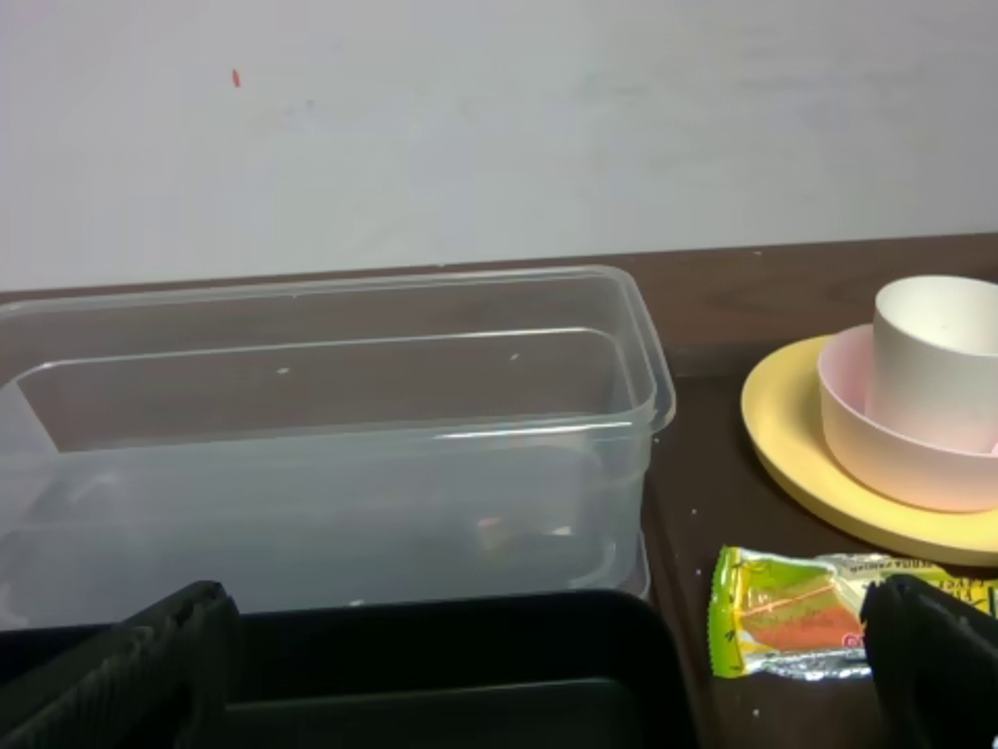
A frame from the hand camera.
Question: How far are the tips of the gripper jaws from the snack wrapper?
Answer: 8.3 inches

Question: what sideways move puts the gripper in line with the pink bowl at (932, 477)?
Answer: 6.8 inches right

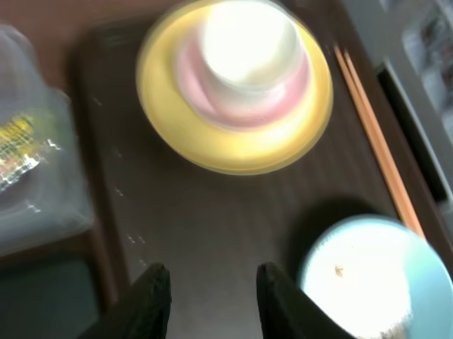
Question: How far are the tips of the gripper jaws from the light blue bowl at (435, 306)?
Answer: 10.1 inches

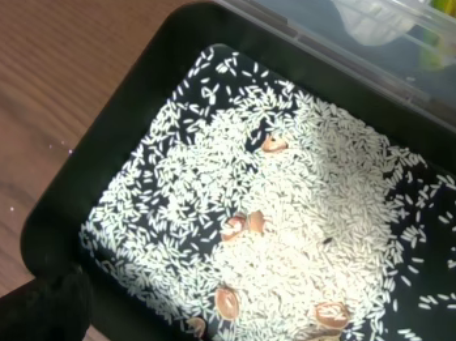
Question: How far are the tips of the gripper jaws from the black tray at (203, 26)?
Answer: 8.3 inches

